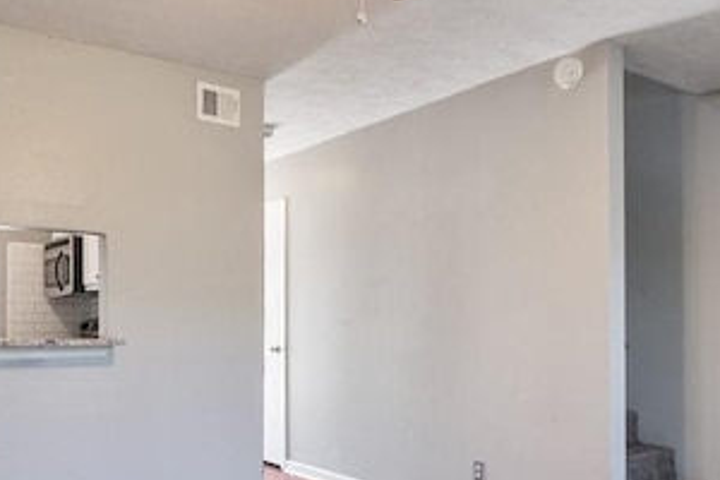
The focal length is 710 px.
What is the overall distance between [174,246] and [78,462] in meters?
1.17

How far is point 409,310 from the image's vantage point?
4.60m

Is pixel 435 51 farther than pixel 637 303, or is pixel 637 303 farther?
pixel 637 303

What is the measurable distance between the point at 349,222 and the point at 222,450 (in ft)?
6.57

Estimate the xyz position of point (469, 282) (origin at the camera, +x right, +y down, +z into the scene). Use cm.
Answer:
(63, 26, 421)

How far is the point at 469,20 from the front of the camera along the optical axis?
3.33 m

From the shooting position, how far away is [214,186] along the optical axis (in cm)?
386

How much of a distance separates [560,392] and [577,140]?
4.20ft

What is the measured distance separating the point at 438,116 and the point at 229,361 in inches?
77.7

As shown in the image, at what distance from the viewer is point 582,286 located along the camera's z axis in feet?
11.8

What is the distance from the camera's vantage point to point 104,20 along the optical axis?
325 cm

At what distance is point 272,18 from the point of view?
3248 millimetres

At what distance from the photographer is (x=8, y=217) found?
3.19m

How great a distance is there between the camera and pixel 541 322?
149 inches

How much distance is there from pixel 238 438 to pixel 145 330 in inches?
31.3

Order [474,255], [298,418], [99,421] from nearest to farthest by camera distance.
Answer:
[99,421]
[474,255]
[298,418]

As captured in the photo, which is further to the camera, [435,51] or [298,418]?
[298,418]

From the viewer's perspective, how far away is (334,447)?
5.07m

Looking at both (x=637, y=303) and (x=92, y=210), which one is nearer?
(x=92, y=210)

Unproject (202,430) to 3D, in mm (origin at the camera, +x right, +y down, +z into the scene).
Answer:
(-839, 1020, 3669)

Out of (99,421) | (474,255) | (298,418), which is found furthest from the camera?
(298,418)

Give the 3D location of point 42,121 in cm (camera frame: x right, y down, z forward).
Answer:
(-148, -54, 334)

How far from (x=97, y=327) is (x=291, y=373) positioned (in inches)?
91.3
